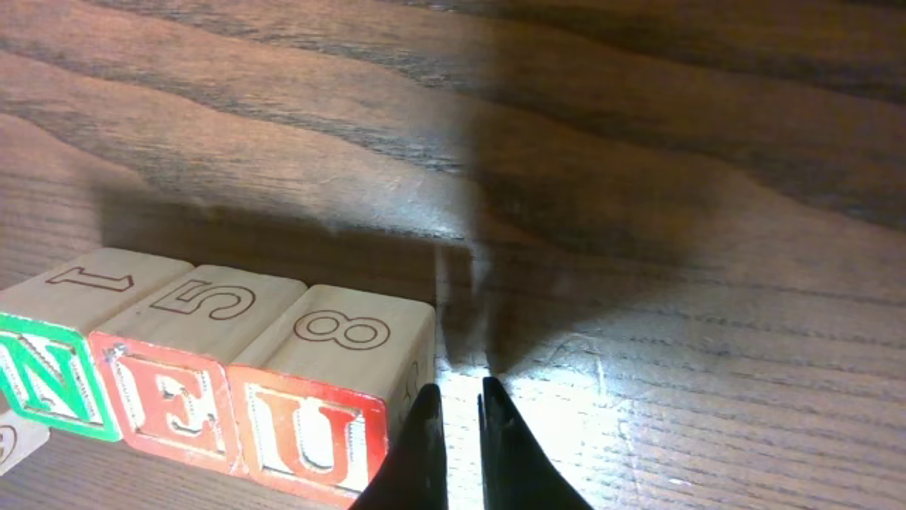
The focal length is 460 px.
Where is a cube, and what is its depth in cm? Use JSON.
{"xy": [54, 306], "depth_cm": 9.3}
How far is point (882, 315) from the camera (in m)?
0.078
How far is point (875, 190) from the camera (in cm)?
7.1
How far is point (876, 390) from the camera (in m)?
0.084
